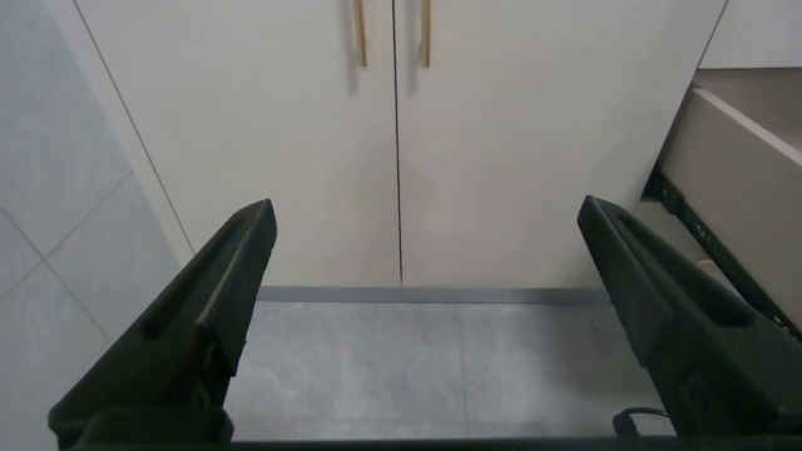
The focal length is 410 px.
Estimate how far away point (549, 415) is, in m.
0.787
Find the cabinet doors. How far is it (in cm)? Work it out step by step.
Location: (401, 125)
Endpoints: (399, 144), (662, 144)
Apparent size = 662 - 399 = 263 px
Actual size: about 40.5 cm
Depth = focal length * actual size / apparent size = 410 * 40.5 / 263 = 63.1 cm
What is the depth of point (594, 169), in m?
0.667
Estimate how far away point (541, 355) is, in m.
0.874
